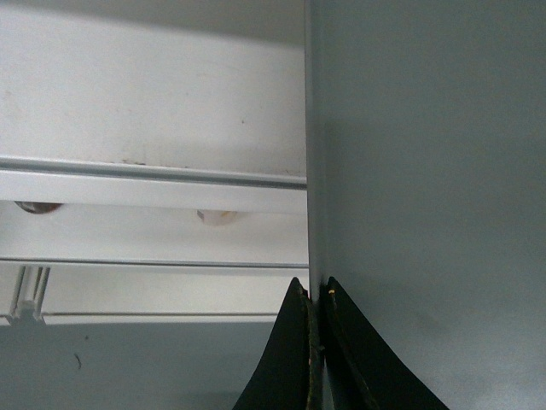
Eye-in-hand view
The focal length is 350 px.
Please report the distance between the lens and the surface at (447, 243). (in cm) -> Roughly 11.4 cm from the viewpoint.
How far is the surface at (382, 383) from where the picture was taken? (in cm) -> Looks like 6.3 cm.
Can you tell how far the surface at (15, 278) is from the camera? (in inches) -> Its depth is about 26.8 in.
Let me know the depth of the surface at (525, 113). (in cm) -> Its depth is about 13.4 cm.
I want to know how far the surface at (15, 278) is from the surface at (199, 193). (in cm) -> Straight line: 65.4 cm.
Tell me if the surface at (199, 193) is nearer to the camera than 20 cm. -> no
